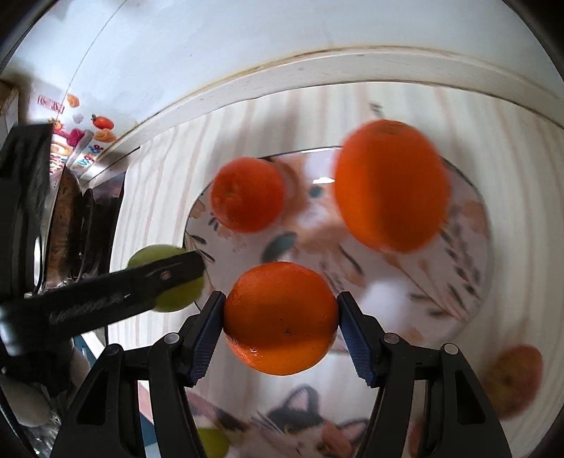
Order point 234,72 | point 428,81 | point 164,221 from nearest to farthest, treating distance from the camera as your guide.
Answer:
point 428,81 → point 234,72 → point 164,221

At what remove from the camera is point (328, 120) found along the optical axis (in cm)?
20.3

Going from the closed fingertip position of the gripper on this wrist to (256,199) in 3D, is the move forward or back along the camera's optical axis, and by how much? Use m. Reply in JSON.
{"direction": "forward", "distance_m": 0.031}

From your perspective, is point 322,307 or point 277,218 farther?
point 277,218

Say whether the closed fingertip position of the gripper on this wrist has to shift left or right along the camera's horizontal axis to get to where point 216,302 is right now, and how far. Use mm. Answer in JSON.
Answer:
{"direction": "left", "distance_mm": 32}

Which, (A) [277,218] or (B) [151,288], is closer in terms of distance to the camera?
(B) [151,288]

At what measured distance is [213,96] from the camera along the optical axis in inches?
9.96

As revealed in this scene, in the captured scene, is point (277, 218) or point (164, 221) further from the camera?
point (164, 221)

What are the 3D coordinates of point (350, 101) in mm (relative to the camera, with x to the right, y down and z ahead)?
(77, -152, 196)

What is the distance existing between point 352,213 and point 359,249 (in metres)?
0.06

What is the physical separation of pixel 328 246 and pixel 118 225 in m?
0.41

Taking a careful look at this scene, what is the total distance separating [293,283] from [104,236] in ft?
1.64

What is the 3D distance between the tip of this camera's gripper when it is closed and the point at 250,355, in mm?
43

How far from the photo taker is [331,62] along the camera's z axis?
7.03 inches

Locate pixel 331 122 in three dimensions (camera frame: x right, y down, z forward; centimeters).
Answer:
(5.4, -12.3, 20.1)

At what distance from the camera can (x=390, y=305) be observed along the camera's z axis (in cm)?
14.6

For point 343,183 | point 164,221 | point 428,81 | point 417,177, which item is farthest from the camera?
point 164,221

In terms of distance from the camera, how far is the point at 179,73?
211 millimetres

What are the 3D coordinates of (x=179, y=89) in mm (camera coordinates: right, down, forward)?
(-151, -227, 246)

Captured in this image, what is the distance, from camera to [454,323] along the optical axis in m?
0.11

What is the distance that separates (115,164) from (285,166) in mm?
530

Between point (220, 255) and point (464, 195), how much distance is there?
22.8 centimetres

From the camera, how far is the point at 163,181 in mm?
305

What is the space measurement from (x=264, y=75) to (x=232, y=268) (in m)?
0.23

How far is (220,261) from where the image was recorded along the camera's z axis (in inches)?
8.48

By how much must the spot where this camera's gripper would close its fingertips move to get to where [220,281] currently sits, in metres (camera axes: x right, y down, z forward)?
(-0.060, 0.005, 0.080)

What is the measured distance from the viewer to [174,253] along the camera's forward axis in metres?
0.15
